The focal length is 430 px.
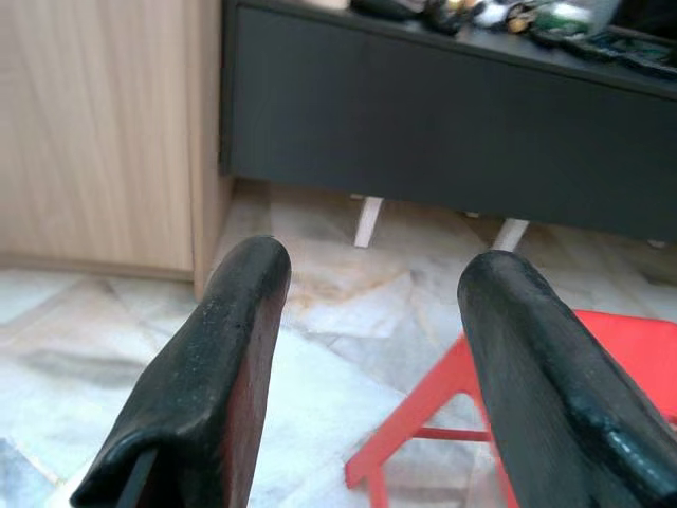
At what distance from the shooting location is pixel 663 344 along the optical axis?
0.42 metres

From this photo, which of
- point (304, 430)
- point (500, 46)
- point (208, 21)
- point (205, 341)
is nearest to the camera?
point (205, 341)

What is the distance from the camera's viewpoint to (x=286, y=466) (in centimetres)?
70.0

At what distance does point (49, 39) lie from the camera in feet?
1.89

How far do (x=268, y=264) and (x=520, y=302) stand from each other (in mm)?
51

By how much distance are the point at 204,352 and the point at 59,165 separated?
0.79 metres

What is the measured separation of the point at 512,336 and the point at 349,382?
80.8 cm

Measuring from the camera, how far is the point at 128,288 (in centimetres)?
91.2

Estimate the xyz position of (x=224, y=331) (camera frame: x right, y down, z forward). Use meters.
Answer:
(-0.017, 0.012, 0.065)

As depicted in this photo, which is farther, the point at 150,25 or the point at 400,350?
the point at 400,350

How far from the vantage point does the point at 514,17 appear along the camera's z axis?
100.9 cm

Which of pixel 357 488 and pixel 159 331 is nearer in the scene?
pixel 357 488

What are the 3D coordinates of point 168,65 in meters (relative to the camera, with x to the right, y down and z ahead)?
(-0.240, -0.262, 0.605)

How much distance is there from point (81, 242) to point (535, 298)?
89.1 centimetres

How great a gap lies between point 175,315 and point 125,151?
35.2cm

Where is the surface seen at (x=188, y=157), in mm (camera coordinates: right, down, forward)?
(-245, -152, 699)

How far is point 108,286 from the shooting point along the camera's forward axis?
2.974 ft

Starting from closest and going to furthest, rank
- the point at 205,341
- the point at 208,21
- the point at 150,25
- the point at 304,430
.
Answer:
the point at 205,341, the point at 150,25, the point at 208,21, the point at 304,430

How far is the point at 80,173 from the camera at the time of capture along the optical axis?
2.323 ft

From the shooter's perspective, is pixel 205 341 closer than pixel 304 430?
Yes

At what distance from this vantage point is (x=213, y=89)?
74.8 centimetres

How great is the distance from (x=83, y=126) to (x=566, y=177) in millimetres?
955

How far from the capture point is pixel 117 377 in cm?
75.9
